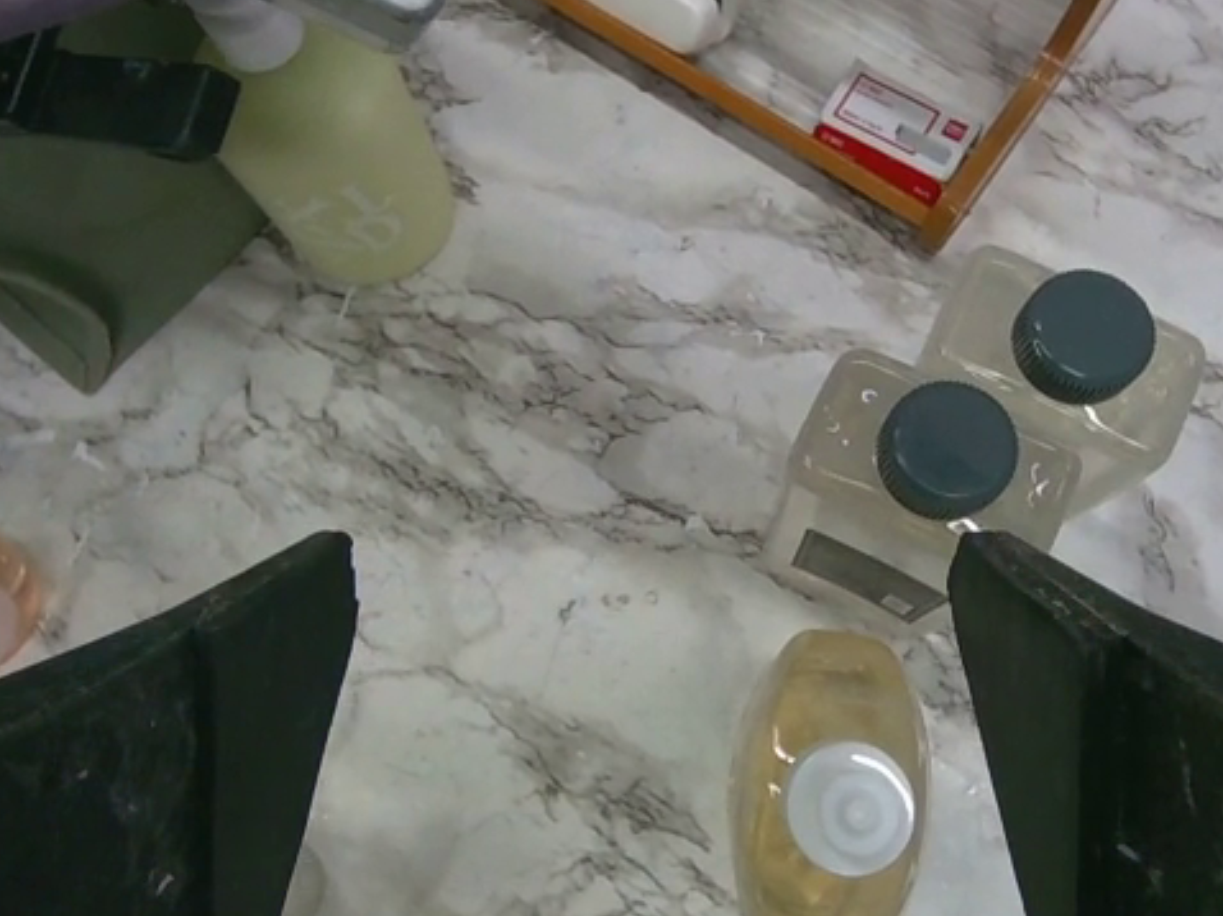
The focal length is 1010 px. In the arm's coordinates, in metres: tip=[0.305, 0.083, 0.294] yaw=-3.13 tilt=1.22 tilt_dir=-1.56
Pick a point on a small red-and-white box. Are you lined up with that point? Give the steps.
Small red-and-white box: at (881, 124)
Where the gripper would land if it went straight down: (688, 694)
Offset right in the picture: about 0.093 m
Offset up in the picture: about 0.253 m
Picture right, in the arm's axes = (cos(yaw), sin(yaw)) = (cos(-3.13), sin(-3.13)) = (-1.000, -0.012)
Picture up, in the arm's axes = (-sin(yaw), cos(yaw)) = (0.012, -1.000)
Move = offset right * picture right + offset up * picture up = 0.093 * (-1.000, -0.012) + 0.253 * (0.012, -1.000) = (-0.090, -0.254) m
Target = tip + move = (0.305, 0.083) + (-0.090, -0.254) = (0.215, -0.171) m
Length of the move = sqrt((-0.090)^2 + (-0.254)^2) = 0.269 m
Lined up (within 0.02 m)? 0.269 >= 0.02, so no
